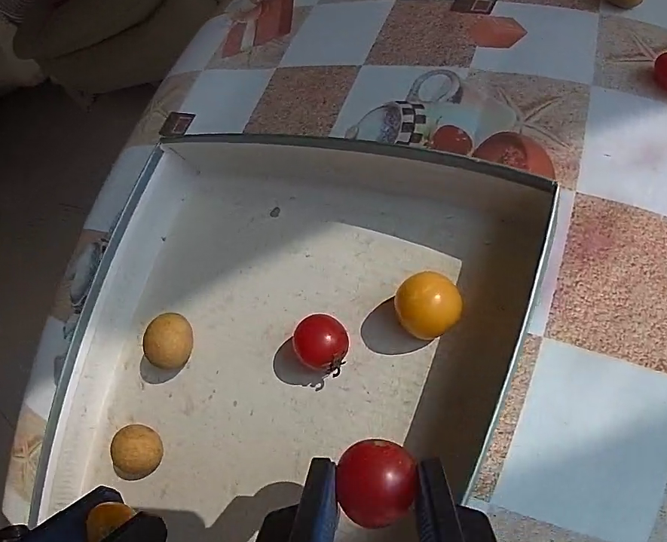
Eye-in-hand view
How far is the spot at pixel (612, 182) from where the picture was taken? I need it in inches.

6.8 inches

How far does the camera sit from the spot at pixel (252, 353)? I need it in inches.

8.2 inches

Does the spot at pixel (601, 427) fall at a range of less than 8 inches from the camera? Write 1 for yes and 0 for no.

1

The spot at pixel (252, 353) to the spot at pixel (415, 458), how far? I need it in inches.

3.5 inches

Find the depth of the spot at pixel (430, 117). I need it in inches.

8.7 inches

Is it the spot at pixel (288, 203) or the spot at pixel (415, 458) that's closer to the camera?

the spot at pixel (415, 458)

